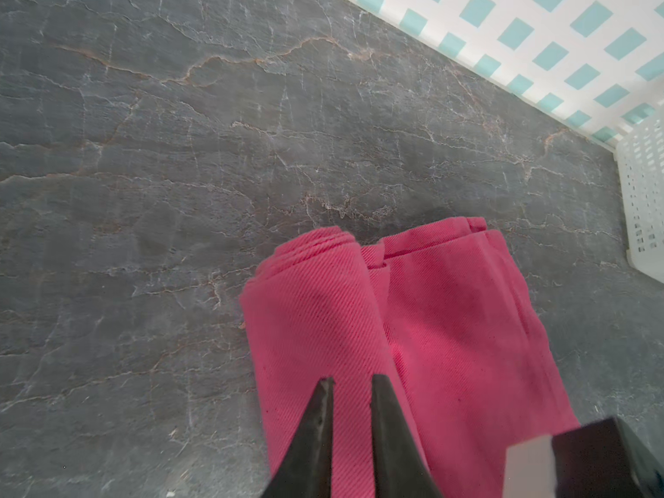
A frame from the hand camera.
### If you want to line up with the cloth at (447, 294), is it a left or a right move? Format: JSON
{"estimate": "right"}

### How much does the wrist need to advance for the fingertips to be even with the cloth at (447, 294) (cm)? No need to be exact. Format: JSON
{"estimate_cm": 13}

